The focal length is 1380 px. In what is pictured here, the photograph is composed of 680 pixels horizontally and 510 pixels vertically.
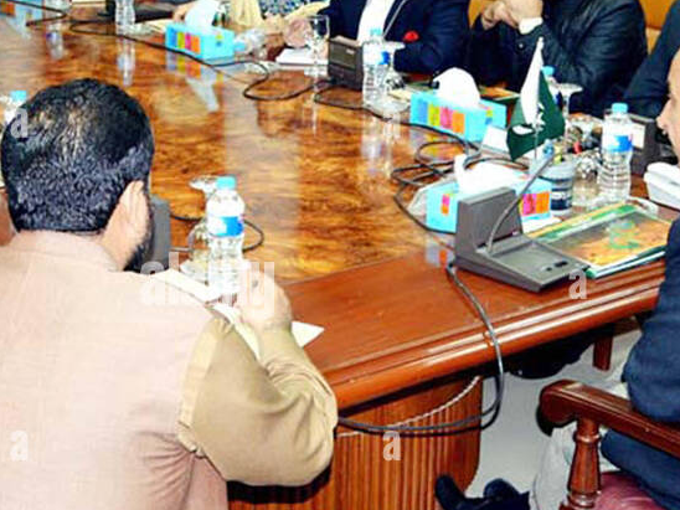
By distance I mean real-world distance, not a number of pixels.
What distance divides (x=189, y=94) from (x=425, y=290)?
4.73 ft

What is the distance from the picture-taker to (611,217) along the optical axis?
2.44m

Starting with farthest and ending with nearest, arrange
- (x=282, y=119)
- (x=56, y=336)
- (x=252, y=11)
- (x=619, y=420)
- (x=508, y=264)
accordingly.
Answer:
(x=252, y=11), (x=282, y=119), (x=508, y=264), (x=619, y=420), (x=56, y=336)

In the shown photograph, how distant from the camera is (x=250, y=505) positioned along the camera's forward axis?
2.33 metres

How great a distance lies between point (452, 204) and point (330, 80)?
1.21m

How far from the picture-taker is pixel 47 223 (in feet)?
4.54

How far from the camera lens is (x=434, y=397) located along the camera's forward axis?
254cm

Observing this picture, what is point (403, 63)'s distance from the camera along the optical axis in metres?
3.70

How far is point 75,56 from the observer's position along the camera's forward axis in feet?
12.6

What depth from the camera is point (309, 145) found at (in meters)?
2.95

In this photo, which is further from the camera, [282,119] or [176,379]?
[282,119]

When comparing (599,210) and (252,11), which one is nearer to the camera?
(599,210)

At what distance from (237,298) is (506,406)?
1488mm

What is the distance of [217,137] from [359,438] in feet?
2.83

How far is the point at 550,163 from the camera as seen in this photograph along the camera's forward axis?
95.3 inches

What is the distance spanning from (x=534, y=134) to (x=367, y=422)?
1.97 feet

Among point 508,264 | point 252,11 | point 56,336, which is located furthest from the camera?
point 252,11

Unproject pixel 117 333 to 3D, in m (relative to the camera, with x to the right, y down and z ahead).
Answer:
(-0.21, 0.07, 1.27)

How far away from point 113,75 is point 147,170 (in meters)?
2.20

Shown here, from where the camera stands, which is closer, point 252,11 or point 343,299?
point 343,299

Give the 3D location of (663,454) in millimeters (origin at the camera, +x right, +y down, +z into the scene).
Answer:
(441, 275, 1929)

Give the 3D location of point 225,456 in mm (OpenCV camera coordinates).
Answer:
(-113, 198, 1351)

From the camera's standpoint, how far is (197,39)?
378 cm
